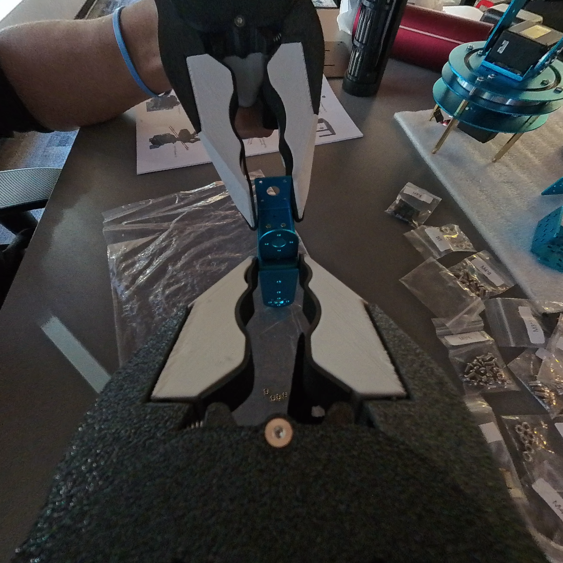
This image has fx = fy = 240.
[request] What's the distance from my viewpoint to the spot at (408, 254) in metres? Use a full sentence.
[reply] In this image, the depth of the spot at (408, 254) is roughly 0.228 m.
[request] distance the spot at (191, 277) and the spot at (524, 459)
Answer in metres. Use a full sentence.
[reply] The spot at (191, 277) and the spot at (524, 459) sit about 0.274 m from each other.
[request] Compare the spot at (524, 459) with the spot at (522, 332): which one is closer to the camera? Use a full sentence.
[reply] Between the spot at (524, 459) and the spot at (522, 332), the one that comes first in depth is the spot at (524, 459).
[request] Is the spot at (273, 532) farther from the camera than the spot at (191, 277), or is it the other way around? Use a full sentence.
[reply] Checking the spot at (273, 532) against the spot at (191, 277), the farther from the camera turns out to be the spot at (191, 277).
